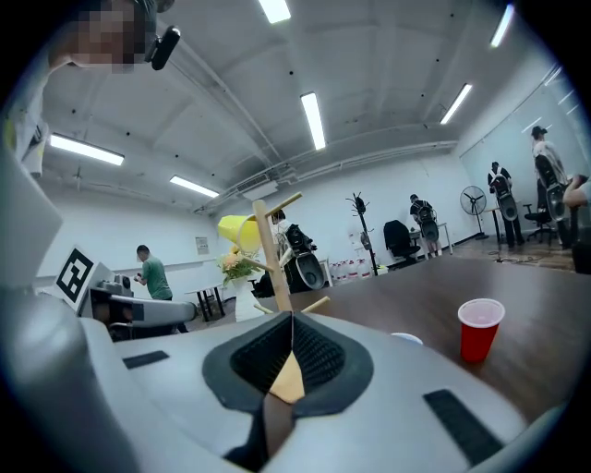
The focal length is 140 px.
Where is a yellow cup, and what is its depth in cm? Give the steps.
Pixel: (241, 229)
Opposite edges: (239, 216), (239, 247)
Size in pixels = 247 - 216 = 31 px
Actual size ~ 5.4 cm
Depth = focal length * actual size / size in pixels = 140 * 5.4 / 31 = 24.4 cm
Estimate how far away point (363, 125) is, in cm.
273.6
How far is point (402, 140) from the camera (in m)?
2.71
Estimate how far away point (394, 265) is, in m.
2.77
